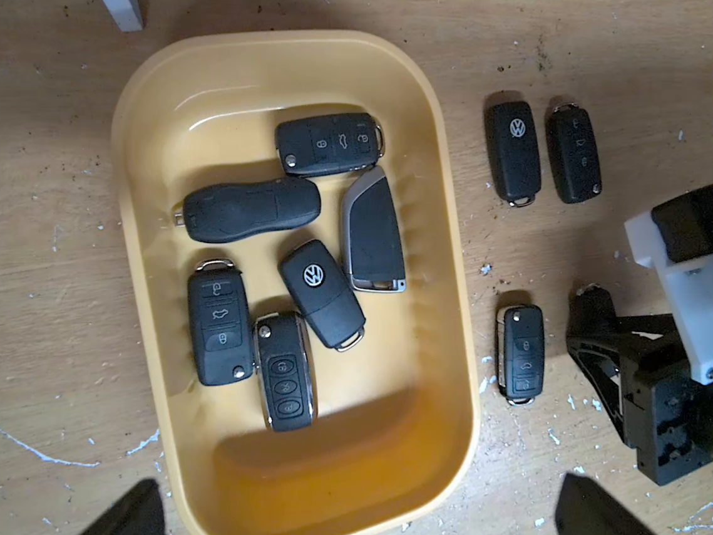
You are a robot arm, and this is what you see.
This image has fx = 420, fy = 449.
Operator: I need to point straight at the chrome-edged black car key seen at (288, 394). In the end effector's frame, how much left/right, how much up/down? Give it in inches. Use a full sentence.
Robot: To line the gripper up with the chrome-edged black car key seen at (288, 394) in its own frame, it should move 1.6 inches left and 3.8 inches down.
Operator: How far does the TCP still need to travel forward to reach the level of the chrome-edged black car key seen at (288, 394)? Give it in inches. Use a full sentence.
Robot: Along where the gripper points, the separation between its tips and the chrome-edged black car key seen at (288, 394) is 5.2 inches.
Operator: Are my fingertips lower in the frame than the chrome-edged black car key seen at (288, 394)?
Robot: Yes.
